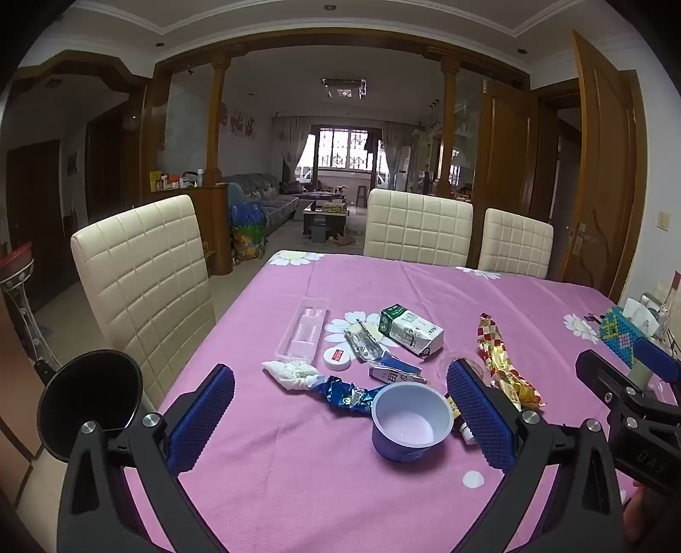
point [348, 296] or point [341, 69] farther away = Point [341, 69].
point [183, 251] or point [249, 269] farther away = Point [249, 269].
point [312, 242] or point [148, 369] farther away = Point [312, 242].
